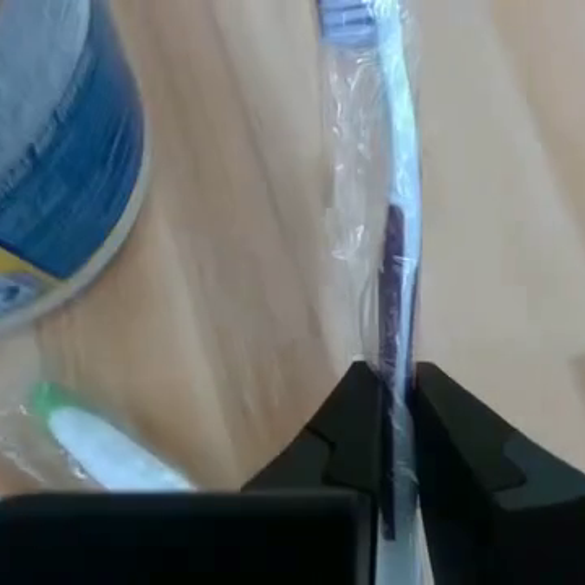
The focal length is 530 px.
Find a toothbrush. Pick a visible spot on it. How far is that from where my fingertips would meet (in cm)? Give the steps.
Where the fingertips would meet: at (395, 383), depth ≈ 10.9 cm
Toothbrush: at (122, 465), depth ≈ 14.2 cm
Ahead = object depth - fingertip depth = 14.2 - 10.9 = 3.3 cm
Right of the fingertips ≈ -7.0 cm
Down from the fingertips ≈ 2.8 cm
Total distance = sqrt(ahead^2 + right^2 + down^2) = sqrt(3.3^2 + (-7.0)^2 + 2.8^2) = 8.2 cm
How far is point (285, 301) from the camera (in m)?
0.161
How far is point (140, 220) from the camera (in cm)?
15.9
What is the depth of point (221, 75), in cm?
17.1
